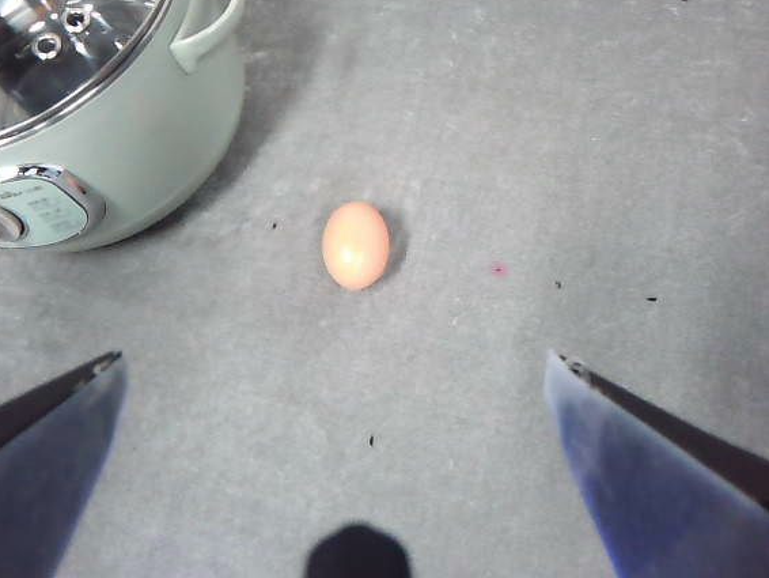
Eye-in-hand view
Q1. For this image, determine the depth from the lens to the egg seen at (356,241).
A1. Around 14.7 in.

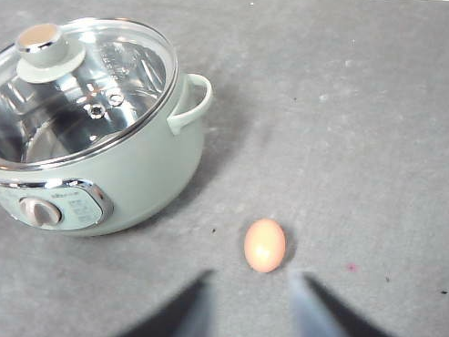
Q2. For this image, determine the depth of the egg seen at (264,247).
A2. Around 16.0 in.

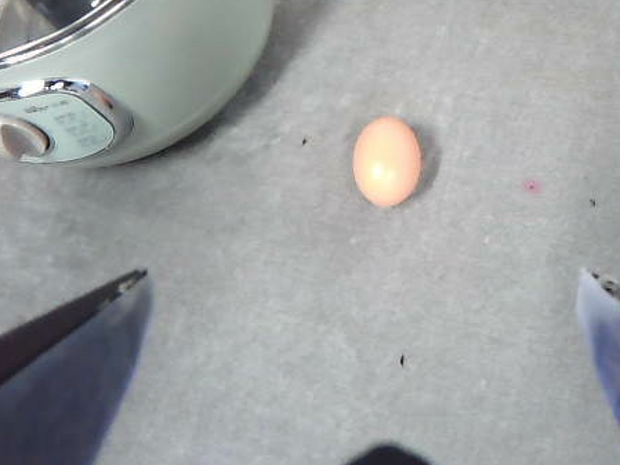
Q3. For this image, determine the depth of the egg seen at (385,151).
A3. Around 14.8 in.

